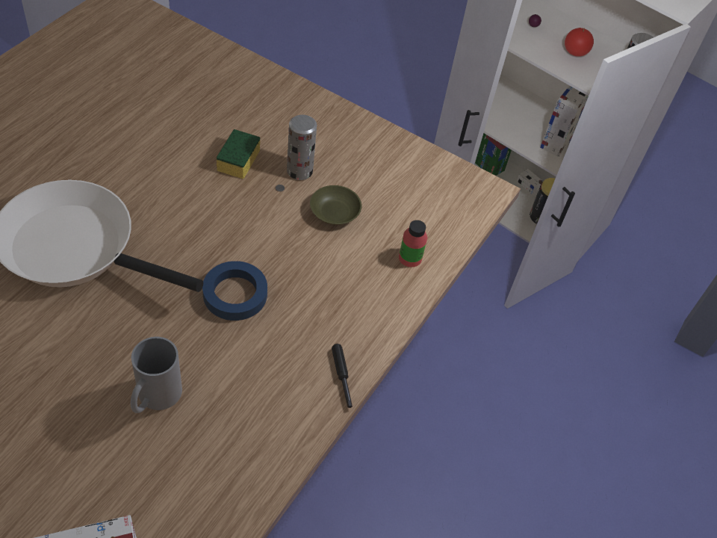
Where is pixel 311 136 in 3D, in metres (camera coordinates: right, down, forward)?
(-0.089, -0.252, 1.657)

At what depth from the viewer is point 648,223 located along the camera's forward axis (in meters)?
2.828

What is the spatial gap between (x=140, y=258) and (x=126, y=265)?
0.066m

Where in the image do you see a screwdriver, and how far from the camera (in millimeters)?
(341,370), 1465 millimeters

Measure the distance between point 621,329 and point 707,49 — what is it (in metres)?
1.315

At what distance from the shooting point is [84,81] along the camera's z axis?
1.860m

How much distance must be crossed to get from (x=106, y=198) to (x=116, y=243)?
0.309 feet

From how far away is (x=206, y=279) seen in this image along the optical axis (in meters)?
1.545

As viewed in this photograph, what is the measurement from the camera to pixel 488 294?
2.583 metres

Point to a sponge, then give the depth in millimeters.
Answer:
(238,154), 1720 millimeters

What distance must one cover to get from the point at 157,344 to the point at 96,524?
33.0cm

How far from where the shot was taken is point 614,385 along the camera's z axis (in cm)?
243.2

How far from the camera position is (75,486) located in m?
1.316

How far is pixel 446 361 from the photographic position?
242.5 cm

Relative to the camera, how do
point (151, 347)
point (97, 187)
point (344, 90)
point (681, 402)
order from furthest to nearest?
point (344, 90), point (681, 402), point (97, 187), point (151, 347)

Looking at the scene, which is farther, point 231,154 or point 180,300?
point 231,154

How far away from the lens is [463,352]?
8.036 feet

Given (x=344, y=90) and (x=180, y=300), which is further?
(x=344, y=90)

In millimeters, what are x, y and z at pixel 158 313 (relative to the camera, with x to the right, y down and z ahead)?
(-349, 78, 1520)
